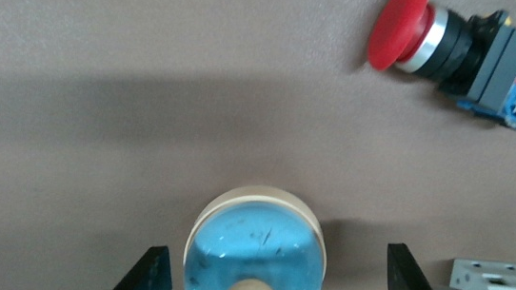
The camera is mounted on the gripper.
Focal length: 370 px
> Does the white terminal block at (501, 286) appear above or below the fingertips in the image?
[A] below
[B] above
[A]
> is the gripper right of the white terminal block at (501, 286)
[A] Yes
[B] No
[B]
